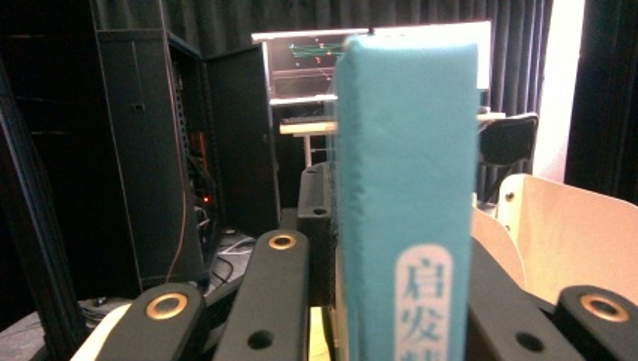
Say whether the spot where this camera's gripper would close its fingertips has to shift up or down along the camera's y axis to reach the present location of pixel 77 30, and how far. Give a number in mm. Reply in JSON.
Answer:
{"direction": "up", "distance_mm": 473}

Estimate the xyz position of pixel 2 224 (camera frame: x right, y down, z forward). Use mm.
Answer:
(-1003, 139, 1027)

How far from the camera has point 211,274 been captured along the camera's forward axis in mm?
1689

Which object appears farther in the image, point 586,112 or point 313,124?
point 313,124

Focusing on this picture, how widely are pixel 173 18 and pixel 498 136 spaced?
5.863 feet

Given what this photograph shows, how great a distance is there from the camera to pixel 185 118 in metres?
1.873

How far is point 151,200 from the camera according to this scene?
4.446 feet

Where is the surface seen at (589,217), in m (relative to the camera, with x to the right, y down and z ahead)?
(0.214, 0.029, 0.257)

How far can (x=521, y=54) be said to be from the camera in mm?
2000

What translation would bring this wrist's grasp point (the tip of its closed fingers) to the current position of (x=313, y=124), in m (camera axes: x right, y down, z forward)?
(-0.036, -0.275, 1.423)

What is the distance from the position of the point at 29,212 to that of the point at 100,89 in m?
0.441

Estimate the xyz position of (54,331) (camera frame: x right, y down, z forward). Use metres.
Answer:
(-0.884, 0.504, 1.084)

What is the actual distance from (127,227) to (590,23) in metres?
1.807

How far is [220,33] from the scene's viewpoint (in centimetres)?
188.0

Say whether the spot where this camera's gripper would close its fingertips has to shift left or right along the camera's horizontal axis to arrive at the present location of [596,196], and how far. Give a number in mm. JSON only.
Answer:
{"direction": "right", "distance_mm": 203}

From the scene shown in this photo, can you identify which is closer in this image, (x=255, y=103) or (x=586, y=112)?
(x=586, y=112)

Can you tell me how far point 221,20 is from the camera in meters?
1.866

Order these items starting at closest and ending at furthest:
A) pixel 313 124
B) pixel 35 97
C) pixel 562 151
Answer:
1. pixel 35 97
2. pixel 313 124
3. pixel 562 151

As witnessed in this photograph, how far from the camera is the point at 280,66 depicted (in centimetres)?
171.0

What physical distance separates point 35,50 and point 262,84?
2.649 ft

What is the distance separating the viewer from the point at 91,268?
4.033 feet

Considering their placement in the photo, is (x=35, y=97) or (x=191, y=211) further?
(x=191, y=211)

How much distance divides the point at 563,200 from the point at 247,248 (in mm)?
1823

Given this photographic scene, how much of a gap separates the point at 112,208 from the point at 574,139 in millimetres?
1716

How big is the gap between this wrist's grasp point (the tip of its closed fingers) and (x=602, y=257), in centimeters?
25.3

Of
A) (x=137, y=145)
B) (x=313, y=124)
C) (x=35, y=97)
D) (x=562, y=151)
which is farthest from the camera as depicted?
(x=562, y=151)

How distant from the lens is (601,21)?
111.1 centimetres
